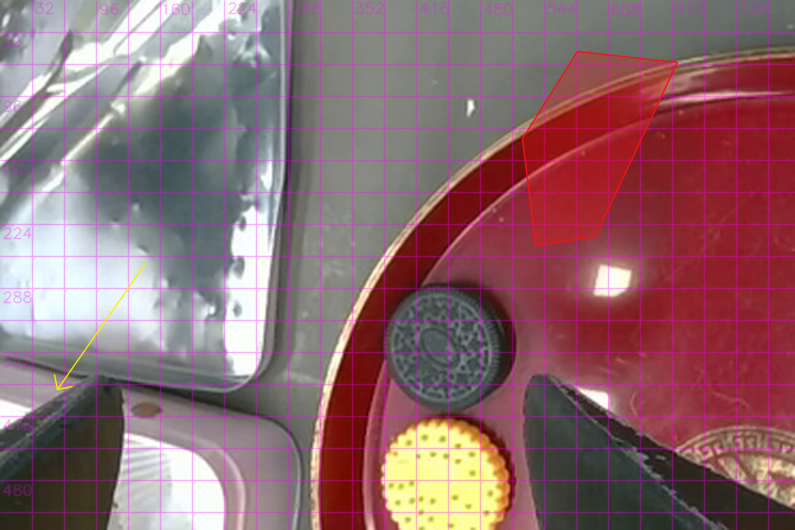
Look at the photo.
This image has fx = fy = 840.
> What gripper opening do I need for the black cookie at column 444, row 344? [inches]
1.7 in
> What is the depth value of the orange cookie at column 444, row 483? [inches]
12.0 in
